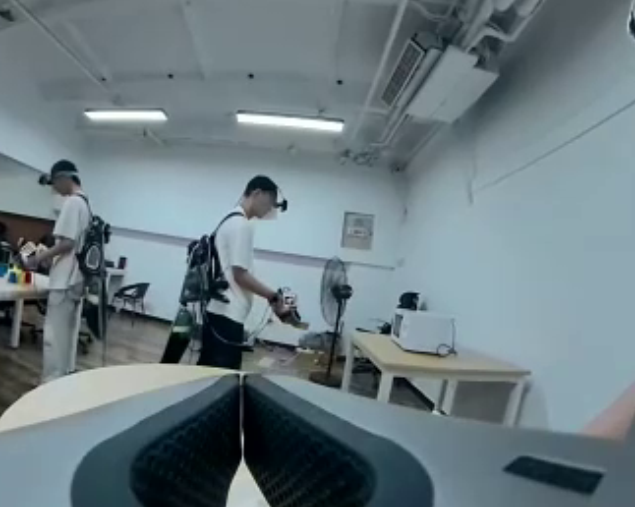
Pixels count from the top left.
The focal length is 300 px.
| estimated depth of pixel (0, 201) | 4.0 meters |
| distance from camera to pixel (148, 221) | 5.2 meters |
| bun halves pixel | No bun halves visible |
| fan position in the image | (335, 301) |
